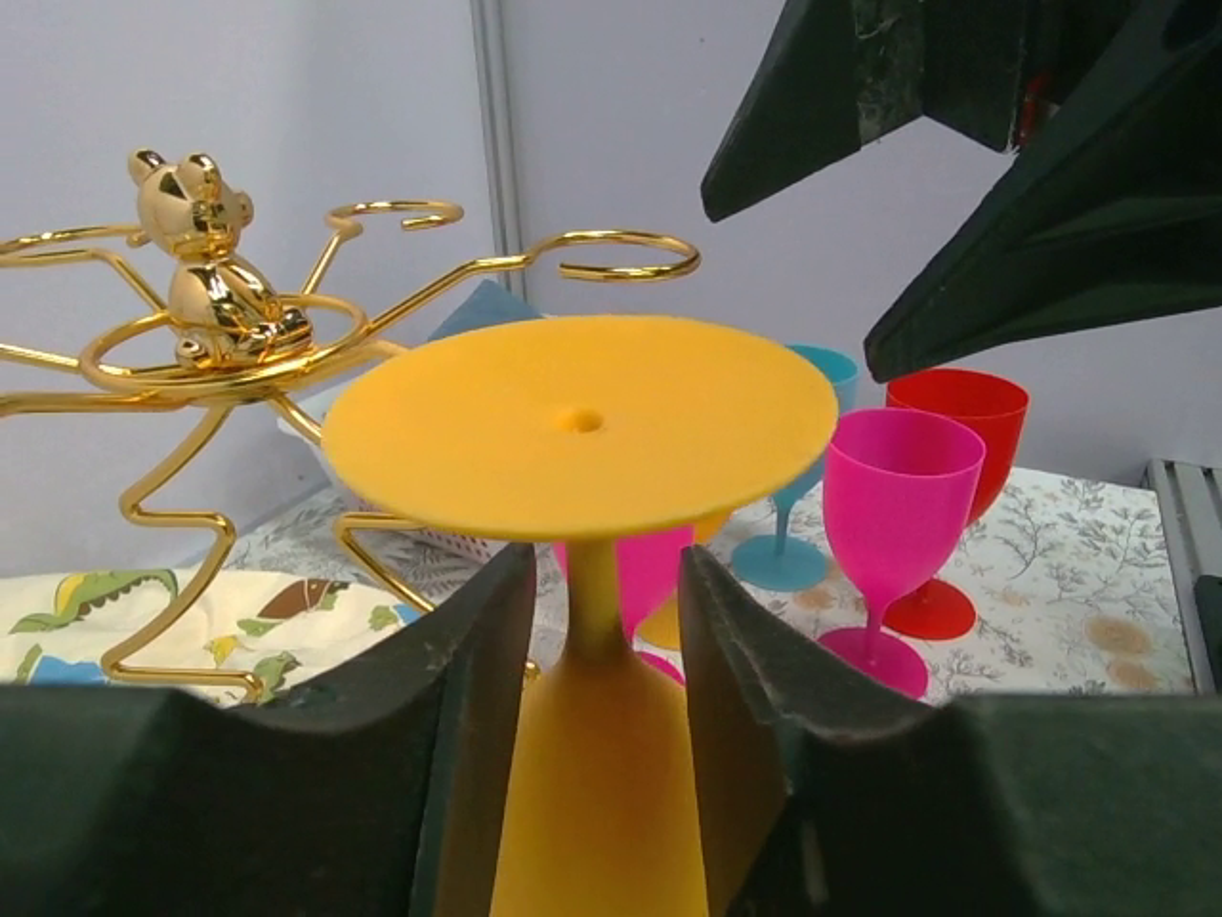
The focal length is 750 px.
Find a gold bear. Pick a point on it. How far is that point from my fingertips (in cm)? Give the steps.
Where the fingertips would meet: at (596, 561), depth: about 14.9 cm
Gold bear: at (231, 319), depth: about 17.5 cm
Ahead = object depth - fingertip depth = 17.5 - 14.9 = 2.6 cm
Right of the fingertips: about -8.7 cm
Down from the fingertips: about -5.4 cm
Straight-line distance = sqrt(ahead^2 + right^2 + down^2) = sqrt(2.6^2 + (-8.7)^2 + (-5.4)^2) = 10.6 cm
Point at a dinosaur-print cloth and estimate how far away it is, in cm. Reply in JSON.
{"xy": [287, 629], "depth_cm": 47.7}
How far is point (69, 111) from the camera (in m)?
0.496
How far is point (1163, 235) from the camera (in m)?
0.155
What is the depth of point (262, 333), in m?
0.178
